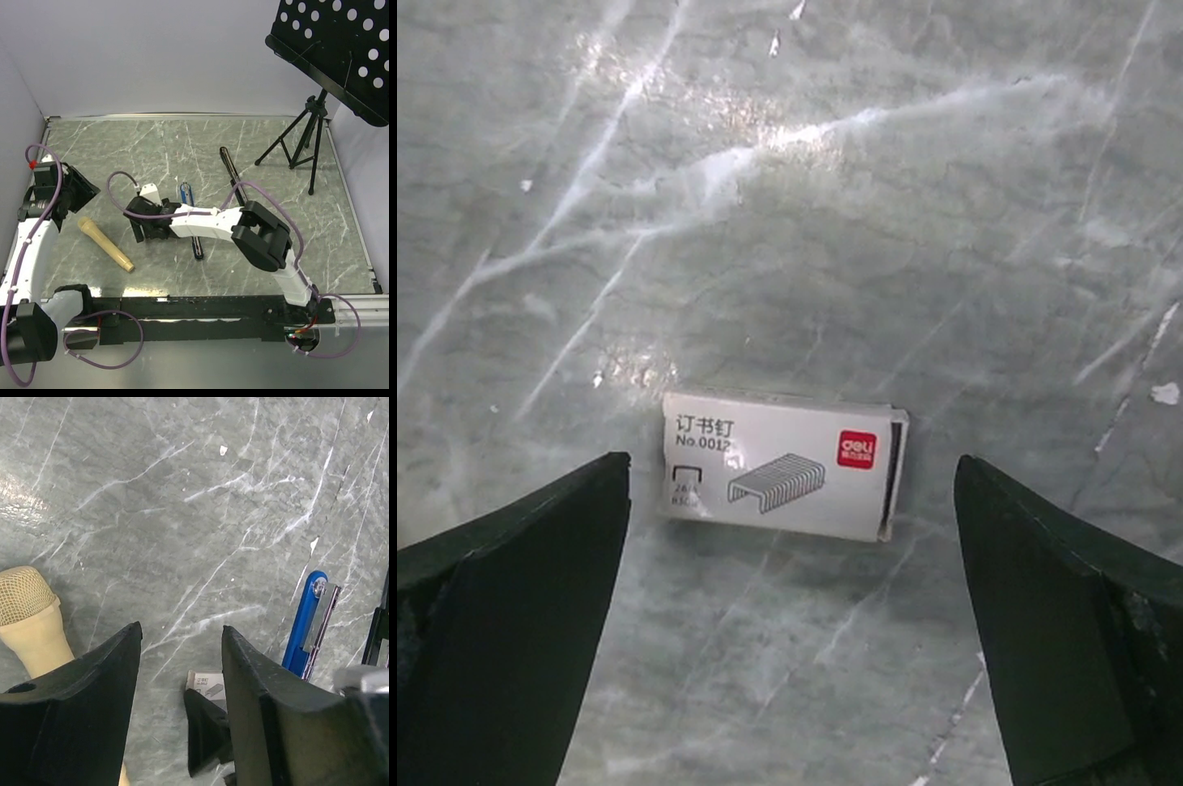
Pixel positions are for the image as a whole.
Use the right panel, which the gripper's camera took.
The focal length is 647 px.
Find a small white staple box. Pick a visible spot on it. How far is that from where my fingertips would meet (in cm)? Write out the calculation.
Where the fingertips would meet: pixel (788, 469), depth ≈ 14.9 cm
Small white staple box: pixel (781, 469), depth ≈ 15.1 cm
Ahead = object depth - fingertip depth = 15.1 - 14.9 = 0.2 cm
Right of the fingertips ≈ -0.2 cm
Down from the fingertips ≈ 0.0 cm
Distance = sqrt(ahead^2 + right^2 + down^2) = sqrt(0.2^2 + (-0.2)^2 + 0.0^2) = 0.3 cm
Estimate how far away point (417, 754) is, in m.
0.074
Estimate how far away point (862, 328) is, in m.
0.159
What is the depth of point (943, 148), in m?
0.149
